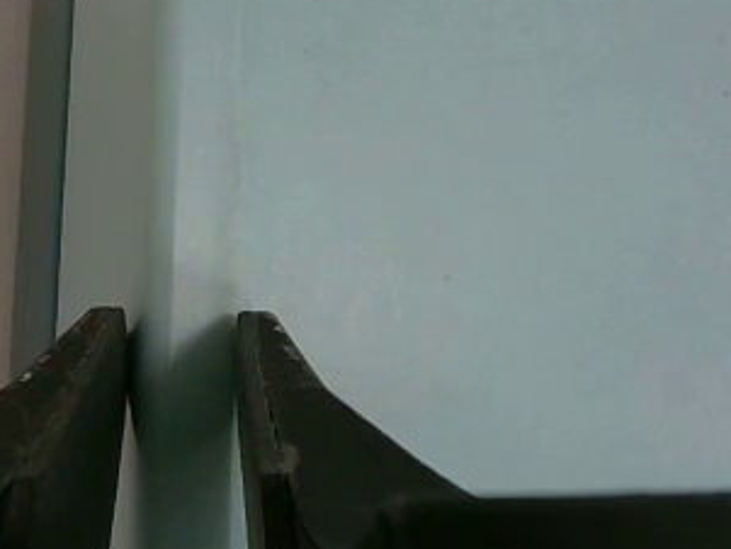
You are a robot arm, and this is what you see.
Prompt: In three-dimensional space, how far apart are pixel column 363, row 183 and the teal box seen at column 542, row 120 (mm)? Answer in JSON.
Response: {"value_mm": 43}

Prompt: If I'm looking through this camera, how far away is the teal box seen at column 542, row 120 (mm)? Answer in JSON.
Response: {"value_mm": 194}

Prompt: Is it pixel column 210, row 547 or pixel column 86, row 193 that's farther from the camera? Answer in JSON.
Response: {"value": "pixel column 86, row 193"}

